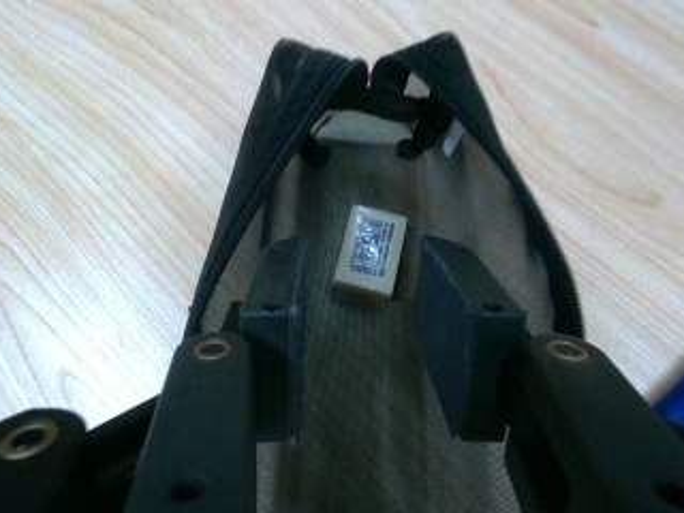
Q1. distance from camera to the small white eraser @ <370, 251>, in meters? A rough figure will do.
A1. The small white eraser @ <370, 251> appears at a camera distance of 0.18 meters.

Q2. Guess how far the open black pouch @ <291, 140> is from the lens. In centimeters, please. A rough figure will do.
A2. Relative to the camera, the open black pouch @ <291, 140> sits at a depth of 12 centimeters.

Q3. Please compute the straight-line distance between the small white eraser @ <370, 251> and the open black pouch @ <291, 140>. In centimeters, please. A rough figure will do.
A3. The segment joining the small white eraser @ <370, 251> and the open black pouch @ <291, 140> has a length of 7 centimeters.

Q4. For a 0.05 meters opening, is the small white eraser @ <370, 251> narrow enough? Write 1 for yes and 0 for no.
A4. 1

